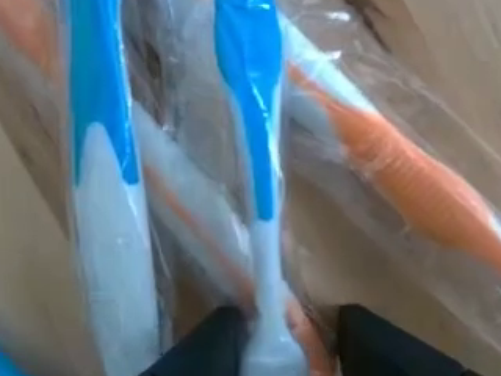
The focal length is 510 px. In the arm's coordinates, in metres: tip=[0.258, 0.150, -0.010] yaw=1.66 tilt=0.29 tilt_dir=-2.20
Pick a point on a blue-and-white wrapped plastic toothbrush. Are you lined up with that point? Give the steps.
Blue-and-white wrapped plastic toothbrush: at (251, 190)
Going straight down, the gripper lands at: (296, 322)
Offset right in the picture ≈ -0.006 m
Offset up in the picture ≈ 0.030 m
Picture right, in the arm's axes = (cos(yaw), sin(yaw)) = (cos(1.66), sin(1.66)) = (-0.089, 0.996)
Picture up, in the arm's axes = (-sin(yaw), cos(yaw)) = (-0.996, -0.089)
Move = offset right · picture right + offset up · picture up = -0.006 · (-0.089, 0.996) + 0.030 · (-0.996, -0.089) = (-0.029, -0.009) m
Target = tip + move = (0.258, 0.150) + (-0.029, -0.009) = (0.229, 0.141) m
Length of the move = √((-0.029)² + (-0.009)²) = 0.030 m
Lined up (within 0.02 m)? 0.030 ≥ 0.02, so no
